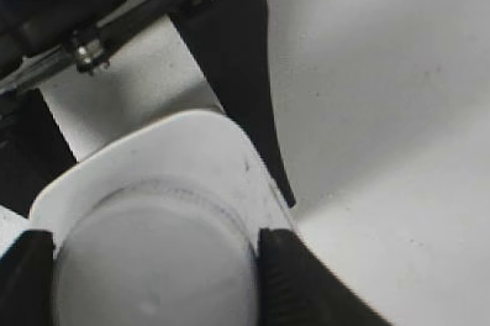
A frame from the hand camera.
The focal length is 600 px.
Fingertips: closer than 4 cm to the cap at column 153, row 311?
yes
